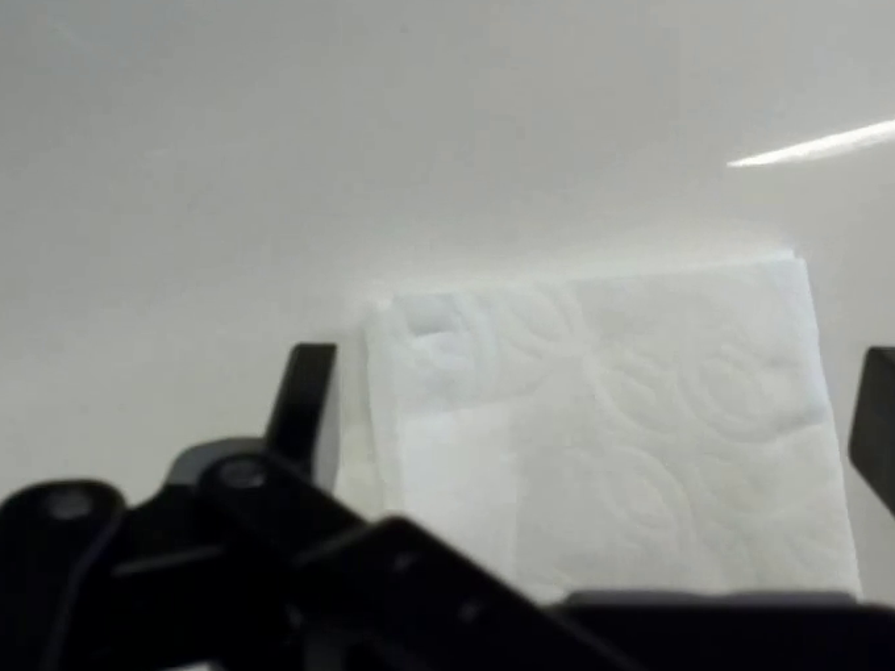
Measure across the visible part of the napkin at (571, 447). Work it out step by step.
Actual size ~ 12.7 cm
Edge pixels: (376, 467), (833, 421)
Size in pixels = sqrt((833 - 376)**2 + (467 - 421)**2) = 459 px
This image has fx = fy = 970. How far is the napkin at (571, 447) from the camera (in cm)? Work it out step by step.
Depth = focal length * actual size / size in pixels = 970 * 12.7 / 459 = 26.8 cm
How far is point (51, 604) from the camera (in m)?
0.092
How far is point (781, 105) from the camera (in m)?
0.264
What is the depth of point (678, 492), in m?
0.252
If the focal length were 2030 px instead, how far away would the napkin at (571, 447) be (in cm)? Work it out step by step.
Depth = focal length * actual size / size in pixels = 2030 * 12.7 / 459 = 56.2 cm
